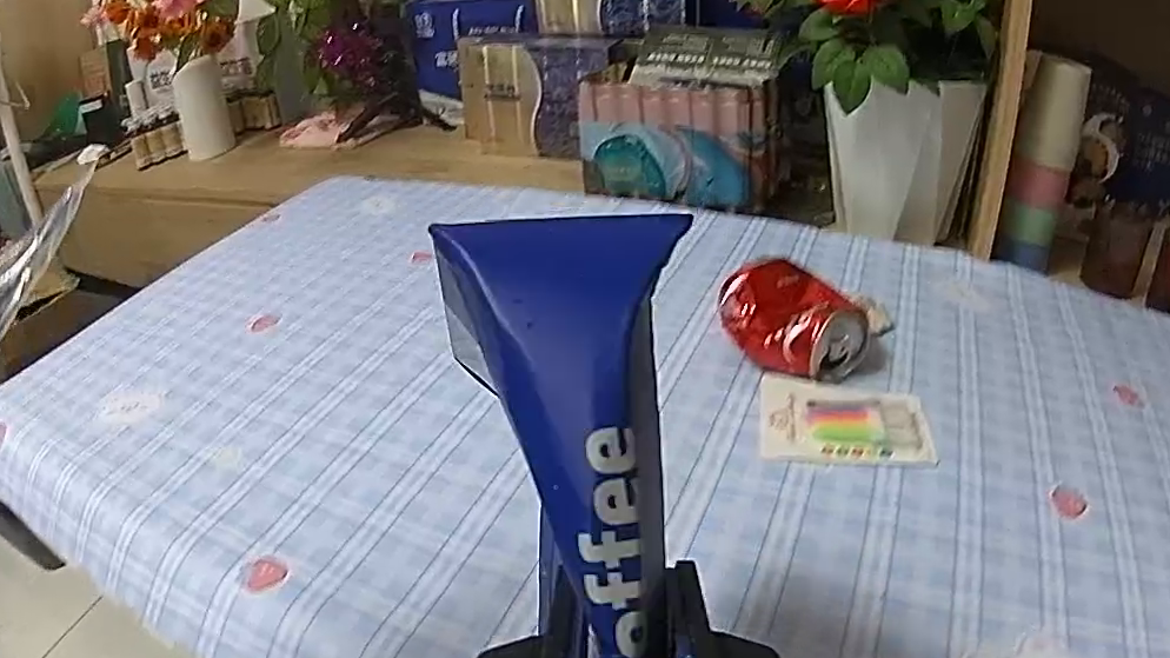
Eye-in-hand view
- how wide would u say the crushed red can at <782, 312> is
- In reality, the crushed red can at <782, 312> is 0.105 meters wide.
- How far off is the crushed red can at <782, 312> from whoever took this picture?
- The estimated depth of the crushed red can at <782, 312> from the camera is 0.466 meters.
